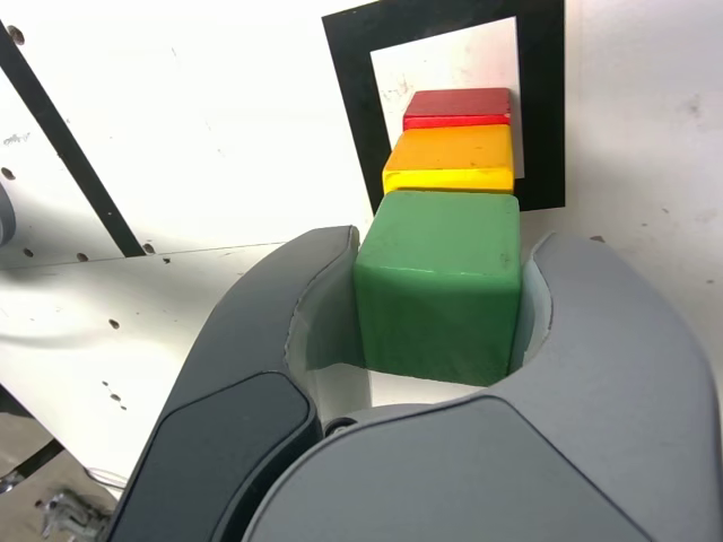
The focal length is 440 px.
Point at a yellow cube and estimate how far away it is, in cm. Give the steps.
Location: (468, 158)
Opposite edges: (389, 158), (512, 158)
Span in pixels = 512 − 389 = 123 px
Physical span ≈ 3.9 cm
Distance = focal length × physical span ÷ span in pixels = 440 × 3.9 ÷ 123 = 14.0 cm
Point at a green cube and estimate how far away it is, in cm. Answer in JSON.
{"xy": [437, 262], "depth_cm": 10.5}
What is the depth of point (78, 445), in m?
0.529
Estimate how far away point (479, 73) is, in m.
0.190
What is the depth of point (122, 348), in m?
0.383
